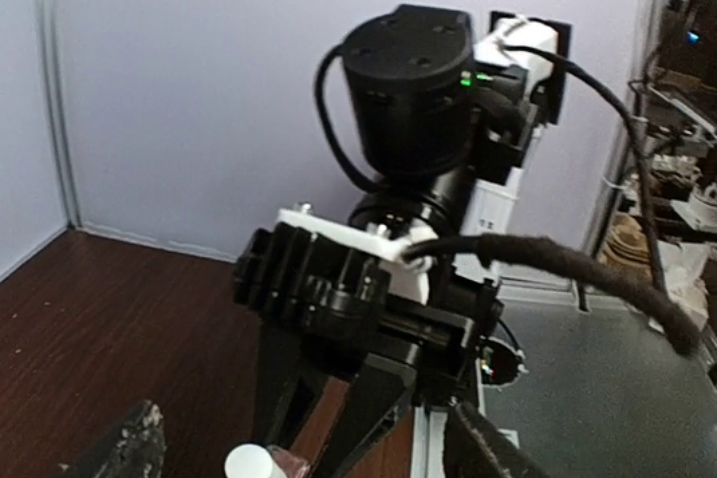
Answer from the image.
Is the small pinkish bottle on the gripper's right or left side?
Left.

